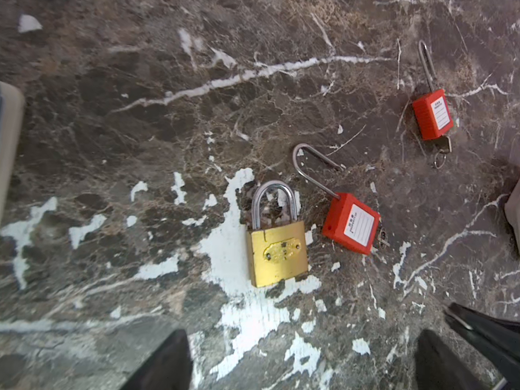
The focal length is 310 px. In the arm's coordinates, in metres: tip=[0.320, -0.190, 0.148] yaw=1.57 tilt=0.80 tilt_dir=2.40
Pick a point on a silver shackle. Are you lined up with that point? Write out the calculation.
Silver shackle: at (270, 184)
Going straight down, the gripper lands at: (175, 268)
Error right in the picture ≈ 0.065 m
Error up in the picture ≈ 0.053 m
Picture right, in the arm's axes = (cos(yaw), sin(yaw)) = (cos(1.57), sin(1.57)) = (0.001, 1.000)
Picture up, in the arm's axes = (-sin(yaw), cos(yaw)) = (-1.000, 0.001)
Move = error right × picture right + error up × picture up = 0.065 × (0.001, 1.000) + 0.053 × (-1.000, 0.001) = (-0.053, 0.065) m
Target = tip + move = (0.320, -0.190) + (-0.053, 0.065) = (0.267, -0.125) m
Length of the move = √((-0.053)² + 0.065²) = 0.084 m
Lined up (within 0.02 m)? 0.084 ≥ 0.02, so no
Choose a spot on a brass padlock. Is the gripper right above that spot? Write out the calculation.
Brass padlock: at (276, 246)
Going straight down, the gripper lands at: (175, 268)
Error right in the picture ≈ 0.068 m
Error up in the picture ≈ 0.010 m
Picture right, in the arm's axes = (cos(yaw), sin(yaw)) = (cos(1.57), sin(1.57)) = (0.001, 1.000)
Picture up, in the arm's axes = (-sin(yaw), cos(yaw)) = (-1.000, 0.001)
Move = error right × picture right + error up × picture up = 0.068 × (0.001, 1.000) + 0.010 × (-1.000, 0.001) = (-0.010, 0.068) m
Target = tip + move = (0.320, -0.190) + (-0.010, 0.068) = (0.310, -0.122) m
Length of the move = √((-0.010)² + 0.068²) = 0.069 m
Lined up (within 0.02 m)? 0.069 ≥ 0.02, so no
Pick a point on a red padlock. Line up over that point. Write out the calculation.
Red padlock: at (353, 221)
Going straight down, the gripper lands at: (175, 268)
Error right in the picture ≈ 0.145 m
Error up in the picture ≈ 0.025 m
Picture right, in the arm's axes = (cos(yaw), sin(yaw)) = (cos(1.57), sin(1.57)) = (0.001, 1.000)
Picture up, in the arm's axes = (-sin(yaw), cos(yaw)) = (-1.000, 0.001)
Move = error right × picture right + error up × picture up = 0.145 × (0.001, 1.000) + 0.025 × (-1.000, 0.001) = (-0.025, 0.145) m
Target = tip + move = (0.320, -0.190) + (-0.025, 0.145) = (0.295, -0.045) m
Length of the move = √((-0.025)² + 0.145²) = 0.147 m
Lined up to begin with (within 0.02 m)? 0.147 ≥ 0.02, so no
